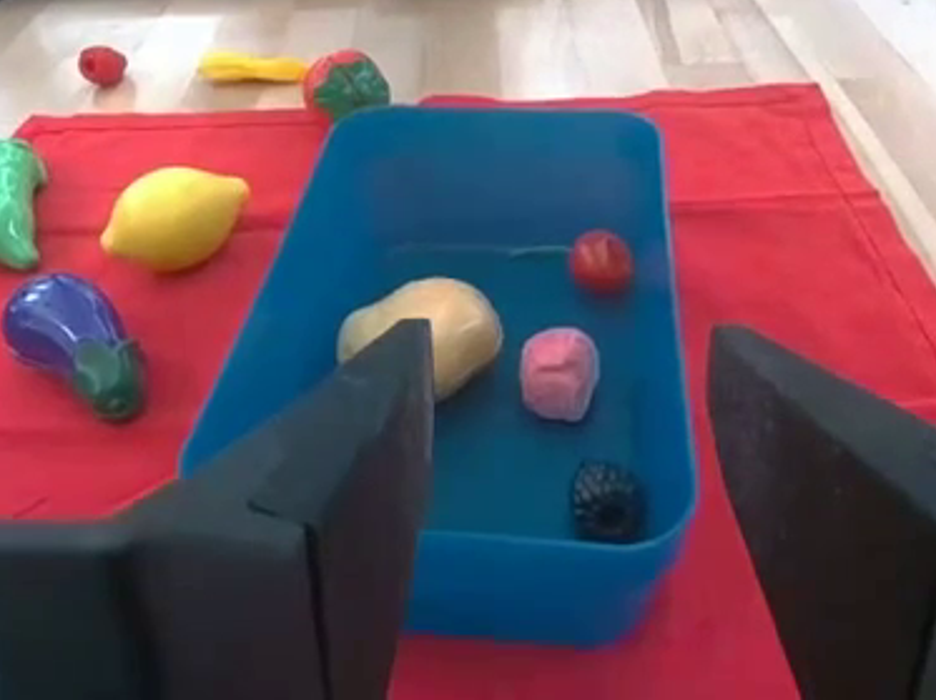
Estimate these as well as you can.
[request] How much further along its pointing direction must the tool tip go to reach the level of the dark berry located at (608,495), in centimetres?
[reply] 10.5 cm in the pointing direction.
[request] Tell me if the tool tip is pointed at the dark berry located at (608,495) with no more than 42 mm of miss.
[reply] No
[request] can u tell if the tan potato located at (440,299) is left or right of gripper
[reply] Left, no doubt.
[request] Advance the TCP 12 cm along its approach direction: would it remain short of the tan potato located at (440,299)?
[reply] Yes
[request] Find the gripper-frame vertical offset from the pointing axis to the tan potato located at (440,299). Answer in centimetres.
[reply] It's 6.1 cm down.
